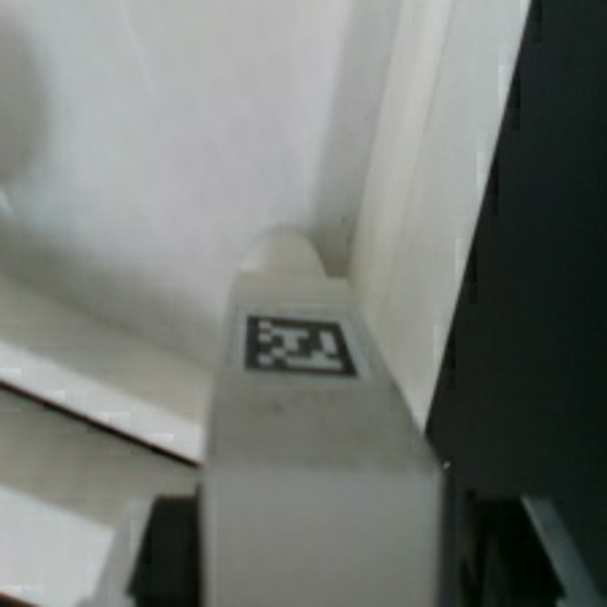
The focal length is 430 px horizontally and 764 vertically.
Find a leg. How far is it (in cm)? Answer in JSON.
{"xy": [304, 407], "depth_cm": 7.2}
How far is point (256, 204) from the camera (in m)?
0.138
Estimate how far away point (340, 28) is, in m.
0.134
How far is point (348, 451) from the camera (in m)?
0.065
